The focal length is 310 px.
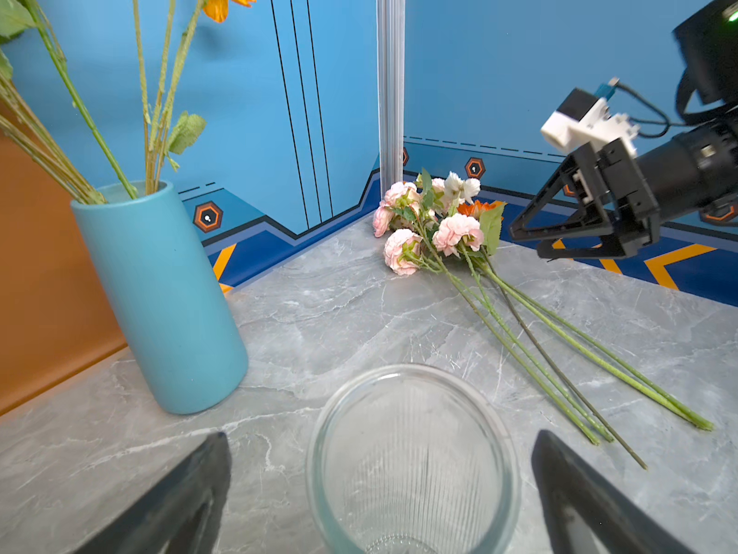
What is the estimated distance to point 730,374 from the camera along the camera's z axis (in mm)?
344

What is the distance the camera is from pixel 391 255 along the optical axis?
1.724 feet

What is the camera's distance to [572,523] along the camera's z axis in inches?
3.11

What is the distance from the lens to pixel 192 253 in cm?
29.4

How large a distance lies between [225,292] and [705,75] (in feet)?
2.05

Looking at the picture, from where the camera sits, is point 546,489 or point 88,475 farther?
point 88,475

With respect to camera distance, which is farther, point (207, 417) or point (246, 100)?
point (246, 100)

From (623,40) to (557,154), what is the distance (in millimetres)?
167

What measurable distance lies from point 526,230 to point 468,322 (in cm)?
19.0

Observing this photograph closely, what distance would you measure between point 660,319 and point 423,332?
33.6 centimetres

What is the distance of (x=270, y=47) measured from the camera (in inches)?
19.37

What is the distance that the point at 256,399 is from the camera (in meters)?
0.36

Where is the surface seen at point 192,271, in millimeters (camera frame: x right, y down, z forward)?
(-163, -5, 295)

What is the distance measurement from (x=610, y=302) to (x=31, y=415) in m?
0.75

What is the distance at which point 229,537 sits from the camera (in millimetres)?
258

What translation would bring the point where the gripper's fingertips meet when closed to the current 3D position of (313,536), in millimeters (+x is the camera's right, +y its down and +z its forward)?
(-47, 144, 159)

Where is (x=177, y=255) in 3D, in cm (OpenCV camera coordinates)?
(-16.7, -1.8, 28.0)

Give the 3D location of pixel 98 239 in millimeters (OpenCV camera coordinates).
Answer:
(-211, -28, 252)

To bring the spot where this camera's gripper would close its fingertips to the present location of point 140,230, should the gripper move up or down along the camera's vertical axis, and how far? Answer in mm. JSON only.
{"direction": "up", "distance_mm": 84}

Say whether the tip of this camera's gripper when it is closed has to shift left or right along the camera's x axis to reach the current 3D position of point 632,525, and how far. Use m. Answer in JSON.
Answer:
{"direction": "right", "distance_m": 0.049}

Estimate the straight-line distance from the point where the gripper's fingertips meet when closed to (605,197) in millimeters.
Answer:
246

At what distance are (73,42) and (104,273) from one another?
0.848 feet

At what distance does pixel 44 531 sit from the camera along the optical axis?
10.66 inches

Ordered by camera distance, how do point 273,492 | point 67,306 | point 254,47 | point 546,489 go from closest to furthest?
point 546,489 → point 273,492 → point 67,306 → point 254,47

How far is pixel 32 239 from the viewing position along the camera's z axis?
362 mm

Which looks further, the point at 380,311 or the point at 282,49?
the point at 282,49

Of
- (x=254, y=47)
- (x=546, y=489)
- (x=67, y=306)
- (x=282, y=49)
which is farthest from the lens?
(x=282, y=49)
